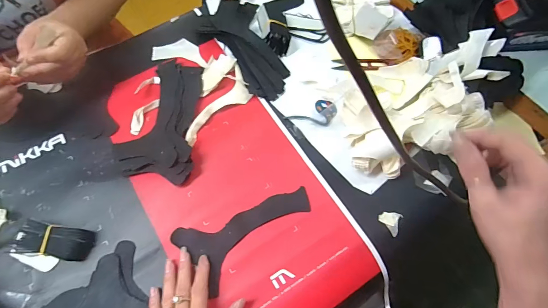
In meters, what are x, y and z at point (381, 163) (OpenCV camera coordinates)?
(0.151, 0.014, 0.443)

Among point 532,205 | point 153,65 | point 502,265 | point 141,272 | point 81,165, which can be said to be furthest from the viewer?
point 153,65

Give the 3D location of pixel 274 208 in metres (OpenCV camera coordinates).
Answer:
(0.000, 0.074, 0.432)

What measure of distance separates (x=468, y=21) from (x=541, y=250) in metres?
0.370

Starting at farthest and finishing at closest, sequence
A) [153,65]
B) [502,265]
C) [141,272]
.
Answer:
1. [153,65]
2. [141,272]
3. [502,265]

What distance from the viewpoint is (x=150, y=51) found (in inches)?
20.95

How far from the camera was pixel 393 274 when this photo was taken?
1.133 metres

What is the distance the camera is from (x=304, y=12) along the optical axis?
22.50 inches

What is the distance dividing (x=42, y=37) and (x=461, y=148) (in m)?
0.500

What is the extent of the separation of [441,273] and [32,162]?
3.600 feet

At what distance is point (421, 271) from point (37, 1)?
1.208m

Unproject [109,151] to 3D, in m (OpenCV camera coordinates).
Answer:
(-0.240, -0.004, 0.461)

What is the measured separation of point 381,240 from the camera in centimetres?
41.6

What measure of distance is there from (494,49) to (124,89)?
0.549 m

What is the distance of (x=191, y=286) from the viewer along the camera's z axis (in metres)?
0.371

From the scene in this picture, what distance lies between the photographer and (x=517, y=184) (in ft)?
0.841

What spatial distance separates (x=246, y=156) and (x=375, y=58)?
280 mm

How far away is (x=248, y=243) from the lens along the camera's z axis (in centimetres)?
41.4

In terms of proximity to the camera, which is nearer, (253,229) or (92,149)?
(253,229)

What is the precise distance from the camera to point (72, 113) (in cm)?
49.2

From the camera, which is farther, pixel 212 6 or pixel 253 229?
pixel 212 6

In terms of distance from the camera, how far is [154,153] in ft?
1.466
